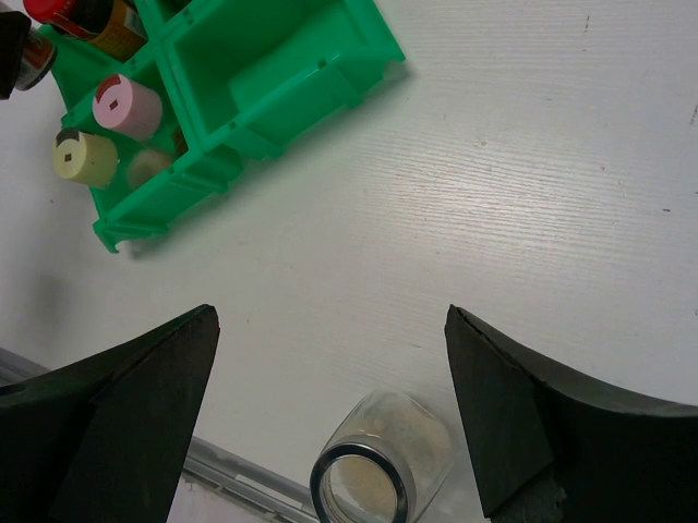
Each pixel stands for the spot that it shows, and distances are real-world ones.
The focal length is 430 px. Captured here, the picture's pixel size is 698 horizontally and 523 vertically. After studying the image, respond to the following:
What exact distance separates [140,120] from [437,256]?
278mm

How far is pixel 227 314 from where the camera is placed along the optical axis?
1.434 ft

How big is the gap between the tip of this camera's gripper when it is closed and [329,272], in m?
0.248

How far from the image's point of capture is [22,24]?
385 millimetres

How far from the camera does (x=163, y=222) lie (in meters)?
0.455

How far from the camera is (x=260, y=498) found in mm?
413

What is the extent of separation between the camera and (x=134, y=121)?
14.06 inches

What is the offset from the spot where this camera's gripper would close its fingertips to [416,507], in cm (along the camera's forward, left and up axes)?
(11.4, -4.8, -13.3)

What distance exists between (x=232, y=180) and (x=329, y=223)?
122 mm

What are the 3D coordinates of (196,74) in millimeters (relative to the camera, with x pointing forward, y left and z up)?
(391, 141, 179)

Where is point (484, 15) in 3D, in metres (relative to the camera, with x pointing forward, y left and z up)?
(0.356, -0.114, 0.213)

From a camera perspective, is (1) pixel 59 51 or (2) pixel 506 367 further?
(1) pixel 59 51

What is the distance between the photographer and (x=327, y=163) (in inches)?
15.89

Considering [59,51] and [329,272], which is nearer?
[329,272]

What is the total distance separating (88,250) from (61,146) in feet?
0.578

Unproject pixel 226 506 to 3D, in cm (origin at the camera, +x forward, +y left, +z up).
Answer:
(41.9, 12.2, -23.6)

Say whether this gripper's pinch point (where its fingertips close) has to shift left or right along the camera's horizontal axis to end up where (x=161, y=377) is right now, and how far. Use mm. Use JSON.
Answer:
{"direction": "left", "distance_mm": 40}

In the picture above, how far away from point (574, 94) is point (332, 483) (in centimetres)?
33.7

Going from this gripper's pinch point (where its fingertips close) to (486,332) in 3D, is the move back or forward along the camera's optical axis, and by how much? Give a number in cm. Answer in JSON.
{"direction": "back", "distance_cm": 3.5}

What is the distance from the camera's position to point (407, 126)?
1.234 ft

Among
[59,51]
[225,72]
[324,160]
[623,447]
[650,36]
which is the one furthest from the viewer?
[59,51]

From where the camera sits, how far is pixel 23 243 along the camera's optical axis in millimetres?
565

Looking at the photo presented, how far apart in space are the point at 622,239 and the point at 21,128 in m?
0.722

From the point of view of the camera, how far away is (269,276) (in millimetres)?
421

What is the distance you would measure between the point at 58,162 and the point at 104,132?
0.244 ft

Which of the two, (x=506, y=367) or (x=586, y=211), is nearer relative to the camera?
(x=506, y=367)

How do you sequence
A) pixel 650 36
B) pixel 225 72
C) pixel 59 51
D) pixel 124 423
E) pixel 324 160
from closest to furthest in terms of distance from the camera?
pixel 124 423, pixel 650 36, pixel 324 160, pixel 225 72, pixel 59 51
